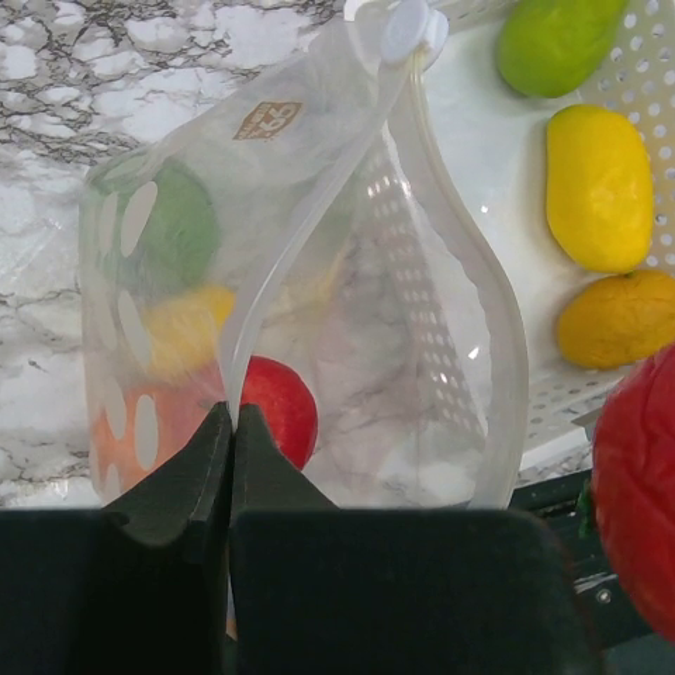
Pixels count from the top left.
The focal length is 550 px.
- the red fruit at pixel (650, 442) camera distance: 90 mm.
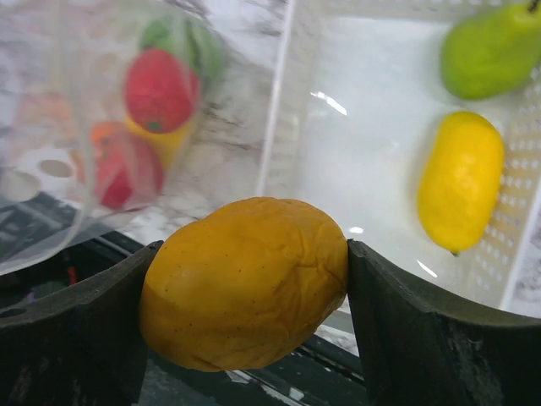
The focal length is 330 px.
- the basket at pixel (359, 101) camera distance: 334 mm.
